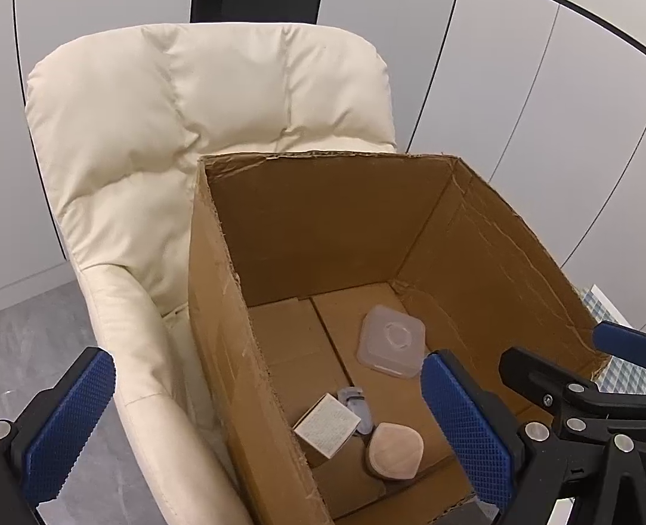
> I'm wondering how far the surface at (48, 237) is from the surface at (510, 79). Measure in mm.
1649
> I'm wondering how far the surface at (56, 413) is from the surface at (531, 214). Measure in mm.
1607
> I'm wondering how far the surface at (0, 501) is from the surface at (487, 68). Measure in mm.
1631
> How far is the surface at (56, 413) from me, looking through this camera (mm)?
66
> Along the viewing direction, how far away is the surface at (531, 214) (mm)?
1346
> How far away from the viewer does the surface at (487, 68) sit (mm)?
1234
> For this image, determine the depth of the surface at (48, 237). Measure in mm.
718
